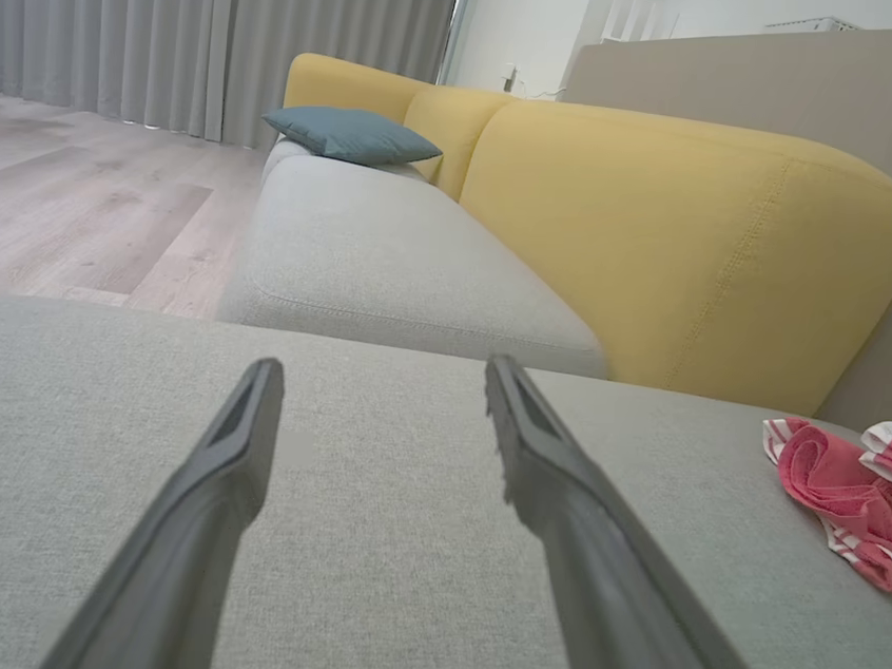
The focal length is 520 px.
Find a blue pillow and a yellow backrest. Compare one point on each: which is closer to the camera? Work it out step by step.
Blue pillow: at (345, 134), depth ≈ 167.3 cm
Yellow backrest: at (715, 237), depth ≈ 67.0 cm
Depths: 67.0 < 167.3
Closer to the camera: yellow backrest
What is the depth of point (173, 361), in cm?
39.1
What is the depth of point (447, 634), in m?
0.24
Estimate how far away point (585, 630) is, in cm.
6.3
